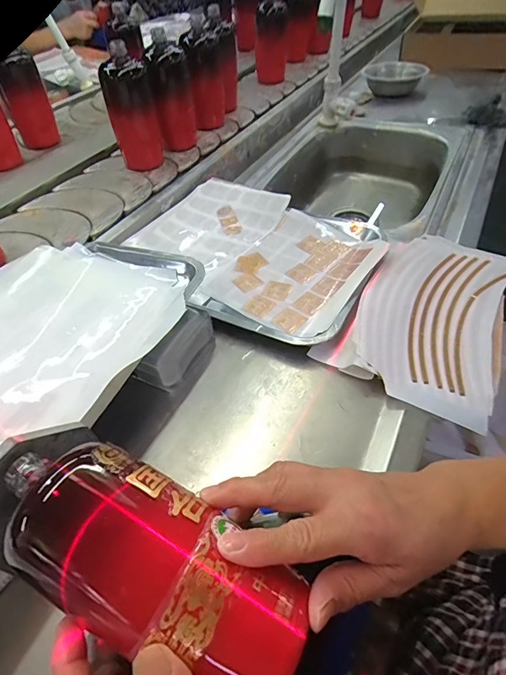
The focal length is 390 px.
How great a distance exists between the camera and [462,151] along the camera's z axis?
80.6 centimetres

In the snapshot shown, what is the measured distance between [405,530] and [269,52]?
48.10 inches

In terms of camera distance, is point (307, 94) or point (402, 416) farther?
point (307, 94)

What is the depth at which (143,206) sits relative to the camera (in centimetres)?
64.0

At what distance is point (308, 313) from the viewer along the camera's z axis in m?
0.482

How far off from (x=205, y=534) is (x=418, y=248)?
48.5cm

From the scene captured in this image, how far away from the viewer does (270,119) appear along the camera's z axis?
0.889m

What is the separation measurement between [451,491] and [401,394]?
147 millimetres

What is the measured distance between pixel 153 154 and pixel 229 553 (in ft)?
2.368

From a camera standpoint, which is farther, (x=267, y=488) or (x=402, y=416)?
(x=402, y=416)

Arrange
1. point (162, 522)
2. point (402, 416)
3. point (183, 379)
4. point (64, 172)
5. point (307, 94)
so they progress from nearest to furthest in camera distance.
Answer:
point (162, 522) → point (402, 416) → point (183, 379) → point (64, 172) → point (307, 94)

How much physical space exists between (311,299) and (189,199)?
314mm

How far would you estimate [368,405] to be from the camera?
39.5 centimetres

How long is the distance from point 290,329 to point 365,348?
0.094 meters

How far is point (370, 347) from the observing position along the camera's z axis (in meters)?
0.412

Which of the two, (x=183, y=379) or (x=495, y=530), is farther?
(x=183, y=379)

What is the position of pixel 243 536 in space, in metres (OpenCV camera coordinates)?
(-0.005, 0.107, 0.208)

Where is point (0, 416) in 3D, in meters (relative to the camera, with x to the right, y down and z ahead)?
(-0.224, 0.070, 0.341)

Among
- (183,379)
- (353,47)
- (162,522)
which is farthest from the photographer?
(353,47)

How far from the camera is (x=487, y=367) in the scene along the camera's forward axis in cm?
39.9

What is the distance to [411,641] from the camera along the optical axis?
1.068 ft

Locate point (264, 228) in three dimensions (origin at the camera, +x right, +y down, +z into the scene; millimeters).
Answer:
(19, -172, 613)

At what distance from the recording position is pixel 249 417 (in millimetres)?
390
